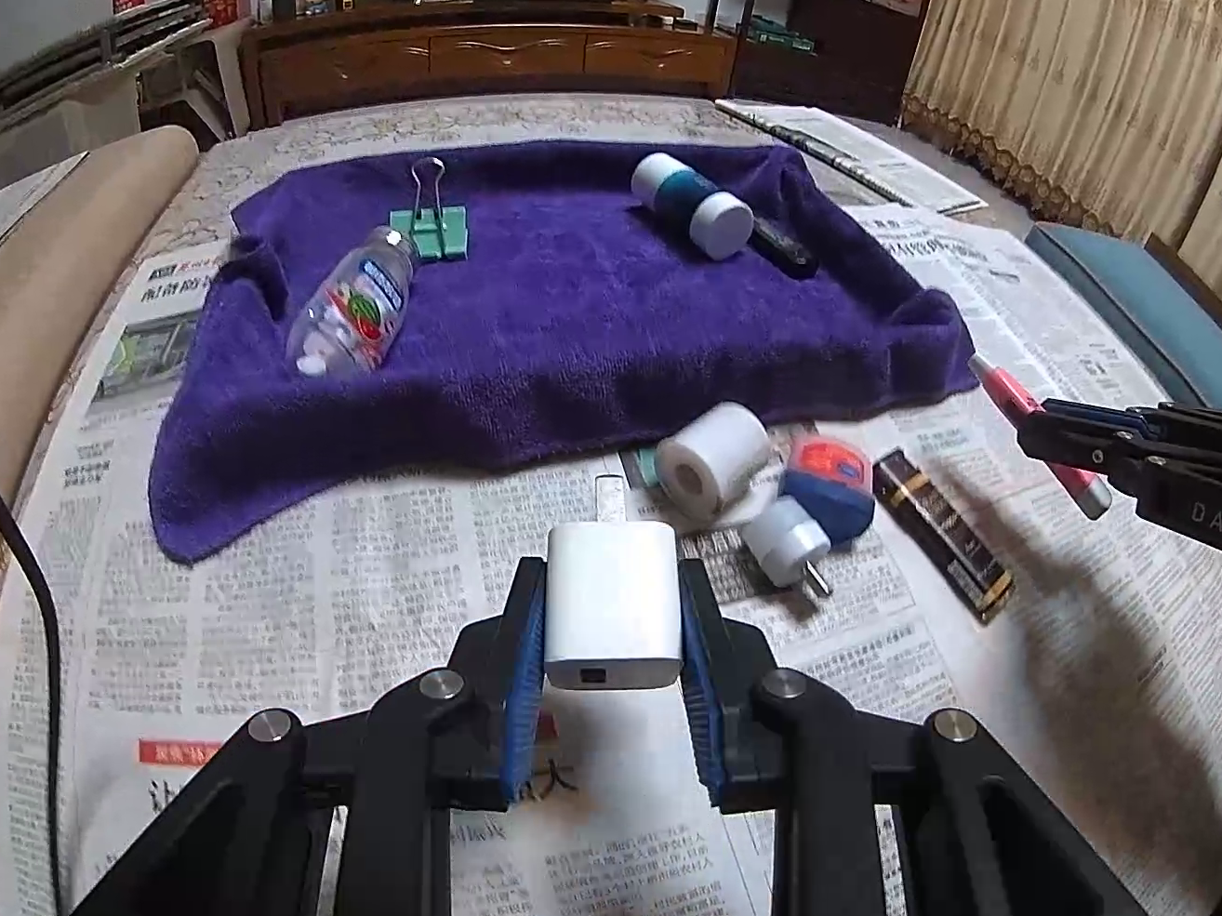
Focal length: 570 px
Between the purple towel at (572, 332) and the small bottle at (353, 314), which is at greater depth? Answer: The purple towel lies farther out.
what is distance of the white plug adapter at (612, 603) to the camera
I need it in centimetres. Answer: Roughly 10.0 cm from the viewpoint.
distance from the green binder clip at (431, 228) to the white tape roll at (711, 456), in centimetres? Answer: The distance is about 19.5 cm.
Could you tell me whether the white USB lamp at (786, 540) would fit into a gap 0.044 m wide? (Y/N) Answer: Y
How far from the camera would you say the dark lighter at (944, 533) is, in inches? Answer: 7.6 in.
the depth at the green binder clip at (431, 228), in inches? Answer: 10.9 in.
